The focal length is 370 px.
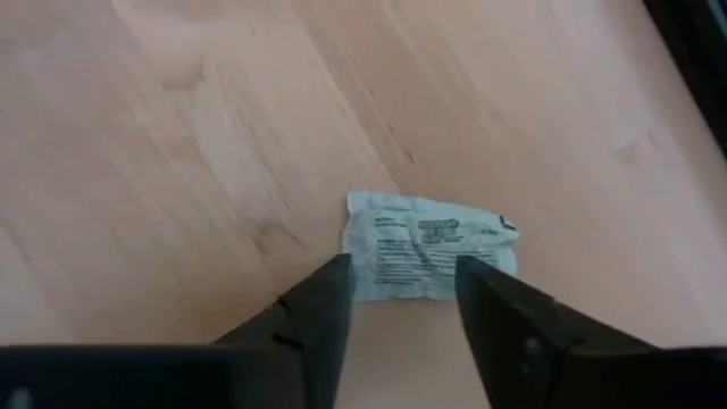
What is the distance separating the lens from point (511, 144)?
0.408ft

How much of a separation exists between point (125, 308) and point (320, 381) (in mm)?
51

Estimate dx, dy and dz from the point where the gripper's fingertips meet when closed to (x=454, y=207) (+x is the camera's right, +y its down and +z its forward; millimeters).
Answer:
(17, -19, 2)

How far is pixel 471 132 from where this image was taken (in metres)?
0.120

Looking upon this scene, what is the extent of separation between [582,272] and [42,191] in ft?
0.519

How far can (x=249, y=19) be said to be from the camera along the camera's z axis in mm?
101

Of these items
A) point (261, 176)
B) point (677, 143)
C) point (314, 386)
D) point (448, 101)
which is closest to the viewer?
point (314, 386)

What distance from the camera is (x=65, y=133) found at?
0.085m

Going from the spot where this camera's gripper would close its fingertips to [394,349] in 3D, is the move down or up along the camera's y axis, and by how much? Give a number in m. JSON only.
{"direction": "down", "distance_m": 0.021}

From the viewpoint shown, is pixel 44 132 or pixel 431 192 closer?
pixel 44 132

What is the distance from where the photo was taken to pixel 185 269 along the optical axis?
3.55 inches

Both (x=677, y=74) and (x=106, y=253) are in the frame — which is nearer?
(x=106, y=253)

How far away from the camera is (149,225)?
8.9 cm

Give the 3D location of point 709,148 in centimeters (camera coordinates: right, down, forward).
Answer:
(14.8, -2.5, 15.7)

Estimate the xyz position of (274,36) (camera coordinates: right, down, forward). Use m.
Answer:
(-0.025, -0.048, 0.103)

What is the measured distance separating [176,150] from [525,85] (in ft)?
0.373

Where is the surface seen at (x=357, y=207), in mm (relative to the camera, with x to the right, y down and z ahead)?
(-2, 0, 102)

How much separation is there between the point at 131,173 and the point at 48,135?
0.019 meters

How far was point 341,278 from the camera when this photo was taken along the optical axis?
0.292 feet

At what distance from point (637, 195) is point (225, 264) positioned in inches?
5.88

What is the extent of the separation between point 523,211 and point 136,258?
4.42 inches

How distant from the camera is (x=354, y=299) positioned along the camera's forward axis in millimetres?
100

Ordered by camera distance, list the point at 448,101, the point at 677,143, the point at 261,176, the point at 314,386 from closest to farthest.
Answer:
1. the point at 314,386
2. the point at 261,176
3. the point at 448,101
4. the point at 677,143

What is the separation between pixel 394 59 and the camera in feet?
0.373

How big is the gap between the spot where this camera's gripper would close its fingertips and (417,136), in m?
0.041

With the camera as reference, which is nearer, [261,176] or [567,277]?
[261,176]

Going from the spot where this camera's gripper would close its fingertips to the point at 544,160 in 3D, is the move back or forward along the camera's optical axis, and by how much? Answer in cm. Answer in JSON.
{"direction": "forward", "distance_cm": 1.9}
